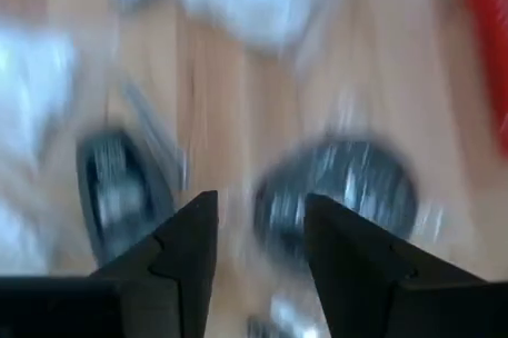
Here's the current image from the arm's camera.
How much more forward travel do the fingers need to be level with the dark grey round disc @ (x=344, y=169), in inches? About 3.7 in along the axis.
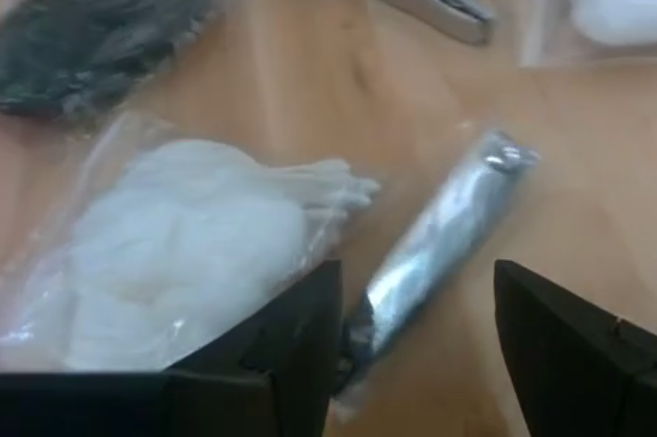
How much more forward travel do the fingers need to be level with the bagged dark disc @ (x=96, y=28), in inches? About 3.5 in along the axis.
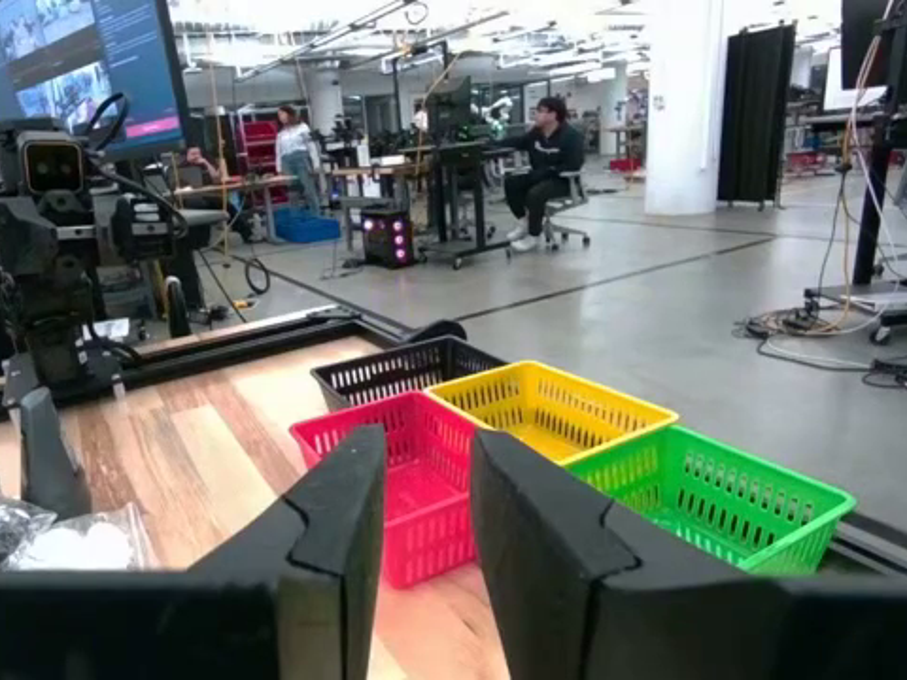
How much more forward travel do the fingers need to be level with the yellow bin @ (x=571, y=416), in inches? About 13.4 in along the axis.
